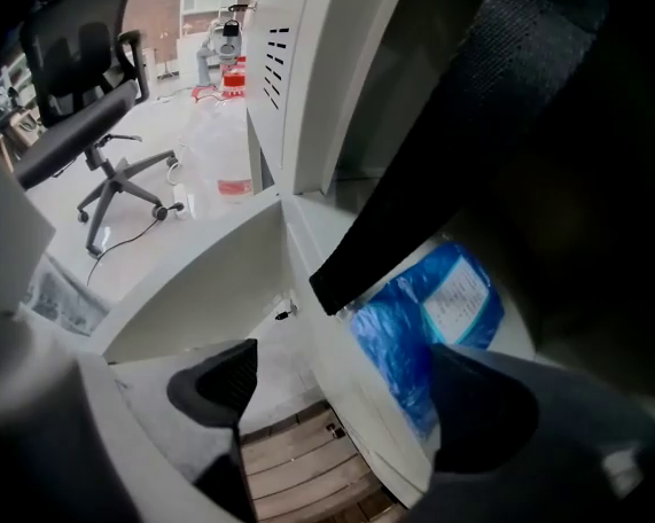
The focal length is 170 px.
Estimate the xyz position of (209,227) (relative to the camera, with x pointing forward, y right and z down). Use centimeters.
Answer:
(13.7, -10.6, -3.0)

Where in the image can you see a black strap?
[449, 155]

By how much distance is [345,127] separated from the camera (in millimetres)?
84

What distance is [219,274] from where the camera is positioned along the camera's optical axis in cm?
16.7

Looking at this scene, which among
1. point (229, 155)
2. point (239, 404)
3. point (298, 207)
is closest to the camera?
point (239, 404)

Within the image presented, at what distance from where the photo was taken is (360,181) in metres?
0.15

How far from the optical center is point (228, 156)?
0.39 metres

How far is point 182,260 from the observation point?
0.392 ft

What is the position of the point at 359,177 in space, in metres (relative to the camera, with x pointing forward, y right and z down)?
(0.154, 0.030, -0.081)

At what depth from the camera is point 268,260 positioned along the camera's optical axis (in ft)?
0.80

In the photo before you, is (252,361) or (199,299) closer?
(252,361)

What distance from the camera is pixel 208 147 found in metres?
0.35

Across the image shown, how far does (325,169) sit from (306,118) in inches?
1.49

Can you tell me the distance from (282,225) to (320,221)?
0.07m

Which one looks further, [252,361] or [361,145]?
[361,145]

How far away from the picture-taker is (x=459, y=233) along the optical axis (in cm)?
16.6

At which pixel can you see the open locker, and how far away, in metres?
(312, 121), 0.079 metres

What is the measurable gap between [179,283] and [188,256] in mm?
26
